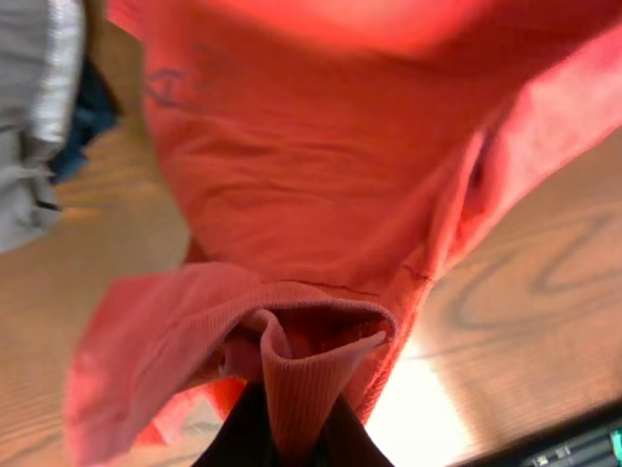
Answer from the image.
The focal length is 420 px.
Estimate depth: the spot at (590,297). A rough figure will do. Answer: 45 centimeters
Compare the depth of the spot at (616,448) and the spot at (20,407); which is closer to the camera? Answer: the spot at (20,407)
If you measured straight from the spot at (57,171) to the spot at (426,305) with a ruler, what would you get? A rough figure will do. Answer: 35 centimeters
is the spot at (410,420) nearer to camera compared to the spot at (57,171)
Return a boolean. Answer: false
